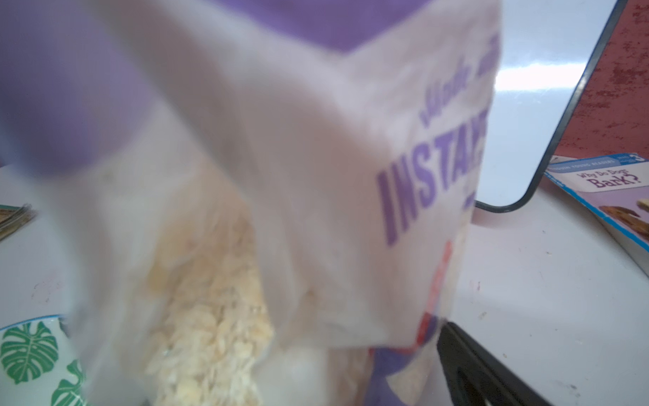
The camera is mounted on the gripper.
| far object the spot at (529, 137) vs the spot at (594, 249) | The spot at (594, 249) |
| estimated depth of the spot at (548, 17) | 19.4 centimetres |
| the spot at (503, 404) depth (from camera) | 6.4 centimetres |
